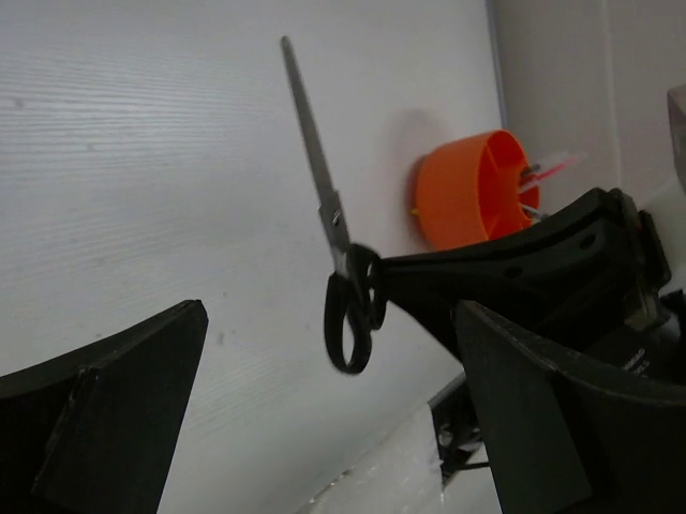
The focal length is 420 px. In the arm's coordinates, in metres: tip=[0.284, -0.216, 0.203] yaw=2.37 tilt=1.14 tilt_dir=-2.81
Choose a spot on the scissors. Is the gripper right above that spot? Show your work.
Scissors: pixel (356, 300)
Spot straight below the gripper: (144, 299)
Gap right in the image ~ 0.041 m
Gap up in the image ~ 0.001 m
Image right, in the arm's axes = (cos(yaw), sin(yaw)) = (cos(2.37), sin(2.37)) = (-0.717, 0.697)
Image up, in the arm's axes = (-sin(yaw), cos(yaw)) = (-0.697, -0.717)
Move = gap right * image right + gap up * image up = 0.041 * (-0.717, 0.697) + 0.001 * (-0.697, -0.717) = (-0.030, 0.028) m
Target = tip + move = (0.284, -0.216) + (-0.030, 0.028) = (0.254, -0.188) m
Distance to move = sqrt((-0.030)**2 + 0.028**2) = 0.041 m
Lined up (within 0.02 m)? 0.041 >= 0.02, so no
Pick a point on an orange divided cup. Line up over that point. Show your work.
Orange divided cup: pixel (467, 198)
Spot straight below the gripper: (144, 299)
Gap right in the image ~ 0.291 m
Gap up in the image ~ 0.098 m
Image right, in the arm's axes = (cos(yaw), sin(yaw)) = (cos(2.37), sin(2.37)) = (-0.717, 0.697)
Image up, in the arm's axes = (-sin(yaw), cos(yaw)) = (-0.697, -0.717)
Move = gap right * image right + gap up * image up = 0.291 * (-0.717, 0.697) + 0.098 * (-0.697, -0.717) = (-0.277, 0.133) m
Target = tip + move = (0.284, -0.216) + (-0.277, 0.133) = (0.007, -0.083) m
Distance to move = sqrt((-0.277)**2 + 0.133**2) = 0.307 m
Lined up to begin with (within 0.02 m)? 0.307 >= 0.02, so no
